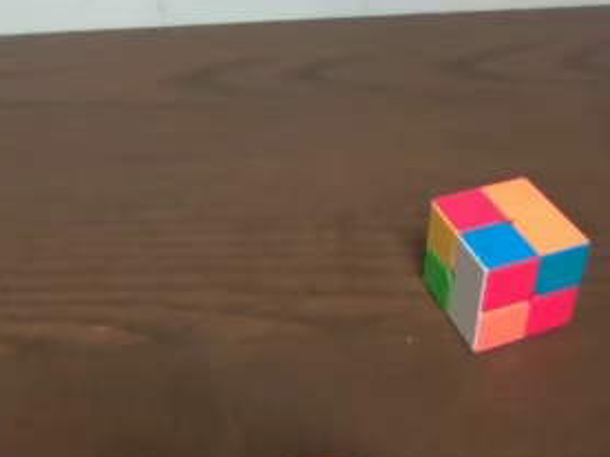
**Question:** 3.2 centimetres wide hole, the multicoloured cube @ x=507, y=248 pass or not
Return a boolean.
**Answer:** false

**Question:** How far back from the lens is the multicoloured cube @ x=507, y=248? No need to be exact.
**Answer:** 29 centimetres

